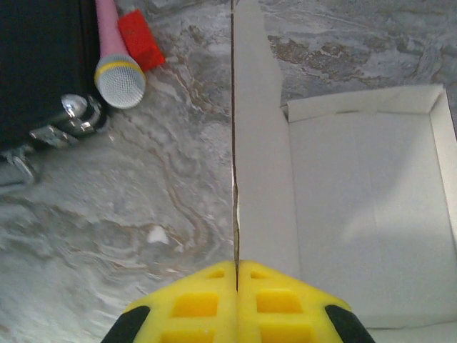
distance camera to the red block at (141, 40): 311 mm.
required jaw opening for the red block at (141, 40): 33 mm.
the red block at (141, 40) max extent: 68 mm.
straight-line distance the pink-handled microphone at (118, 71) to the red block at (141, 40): 55 mm.
